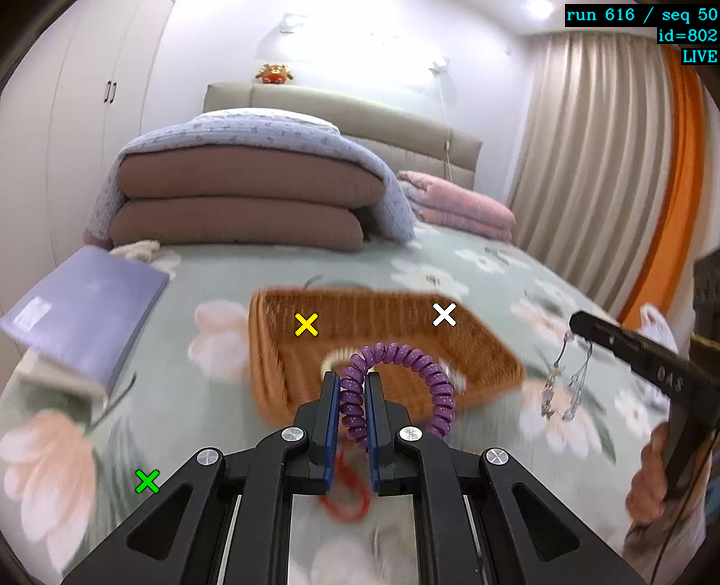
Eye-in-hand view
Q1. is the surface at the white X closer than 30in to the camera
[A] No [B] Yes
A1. B

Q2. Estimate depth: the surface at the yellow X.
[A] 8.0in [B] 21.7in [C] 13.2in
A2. C

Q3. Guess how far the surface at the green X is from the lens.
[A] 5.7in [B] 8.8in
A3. A

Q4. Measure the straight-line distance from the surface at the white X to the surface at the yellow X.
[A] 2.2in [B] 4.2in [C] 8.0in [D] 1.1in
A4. C

